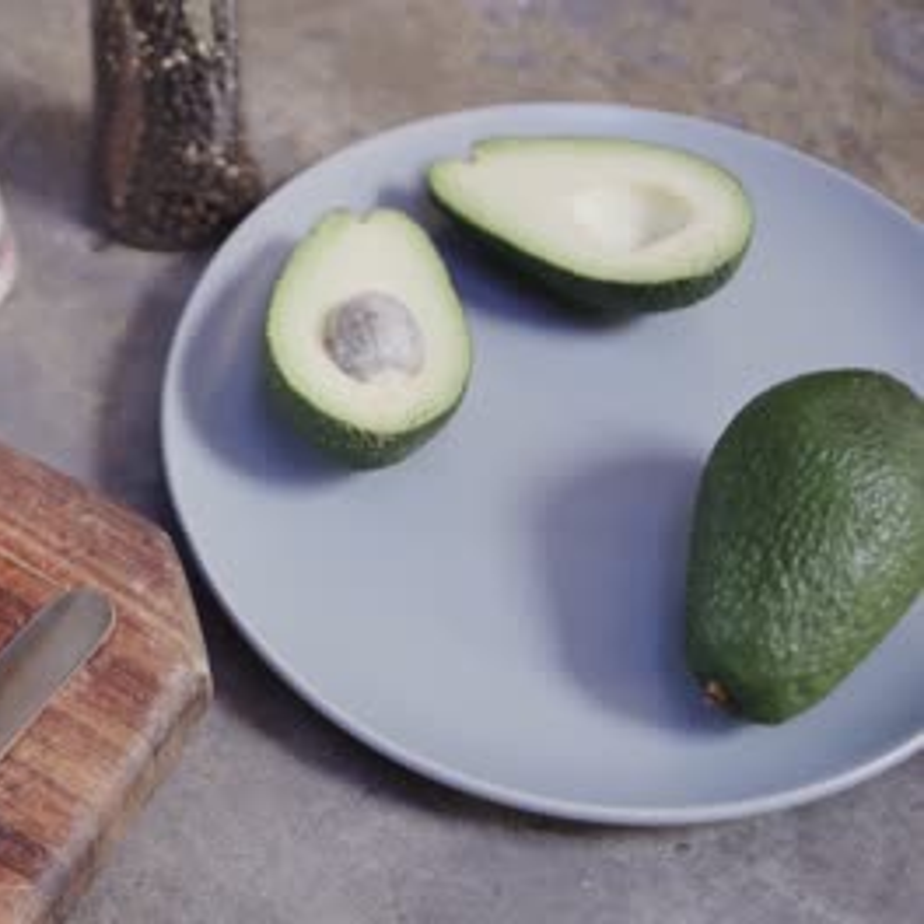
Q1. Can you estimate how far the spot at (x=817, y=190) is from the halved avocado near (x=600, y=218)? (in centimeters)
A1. Close to 9.4 cm.

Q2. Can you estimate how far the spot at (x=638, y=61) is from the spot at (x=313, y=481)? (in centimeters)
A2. Close to 25.3 cm.

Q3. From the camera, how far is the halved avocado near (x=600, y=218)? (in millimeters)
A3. That's 904 mm.

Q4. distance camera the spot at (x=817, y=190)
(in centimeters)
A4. I'd estimate 94.6 cm.

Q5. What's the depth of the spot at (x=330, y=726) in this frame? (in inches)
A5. Somewhere near 33.8 in.

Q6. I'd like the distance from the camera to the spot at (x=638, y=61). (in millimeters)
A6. The depth is 1034 mm.

